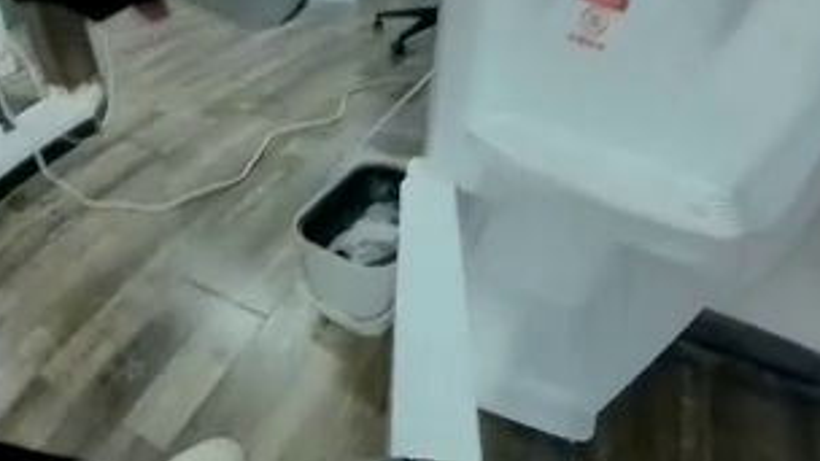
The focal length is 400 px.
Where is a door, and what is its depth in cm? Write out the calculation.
Pixel: (438, 324)
Edges: (395, 312), (467, 312)
Apparent span = 467 − 395 = 72 px
Real span ≈ 4.3 cm
Distance from the camera = focal length × real span / apparent span = 400 × 4.3 / 72 = 23.9 cm
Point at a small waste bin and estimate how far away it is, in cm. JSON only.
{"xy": [354, 241], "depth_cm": 62.6}
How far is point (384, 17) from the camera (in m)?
1.837
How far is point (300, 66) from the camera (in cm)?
146.8
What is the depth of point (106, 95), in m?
1.115
